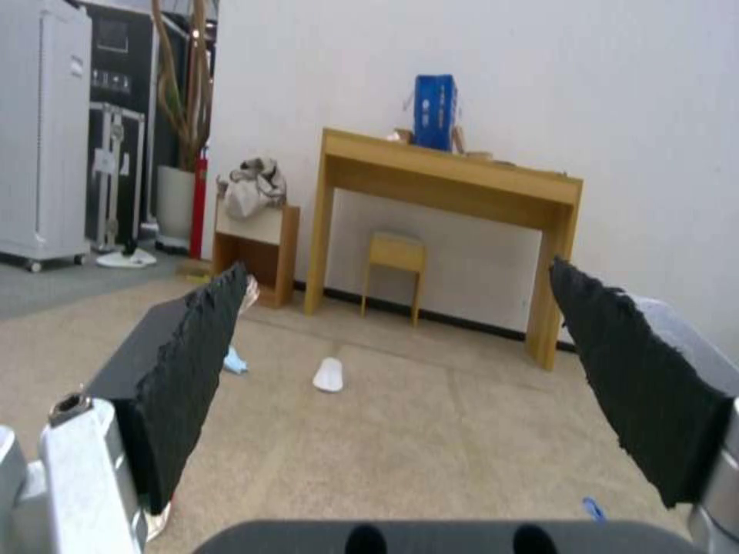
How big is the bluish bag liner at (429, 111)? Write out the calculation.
Actual size ≈ 22.0 cm
Edge pixels: (414, 111), (455, 112)
Size in the image = √((455 − 414)² + (112 − 111)²) = 41 px
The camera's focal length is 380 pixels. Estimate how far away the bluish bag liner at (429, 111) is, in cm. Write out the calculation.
Distance = focal length × actual size ÷ size in the image = 380 × 22.0 ÷ 41 = 203.9 cm
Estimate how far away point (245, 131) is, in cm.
251.6
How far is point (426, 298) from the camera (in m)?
2.48
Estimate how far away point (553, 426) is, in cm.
141.0
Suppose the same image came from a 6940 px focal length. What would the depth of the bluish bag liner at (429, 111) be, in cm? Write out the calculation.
Distance = focal length × actual size ÷ size in the image = 6940 × 22.0 ÷ 41 = 3723.9 cm
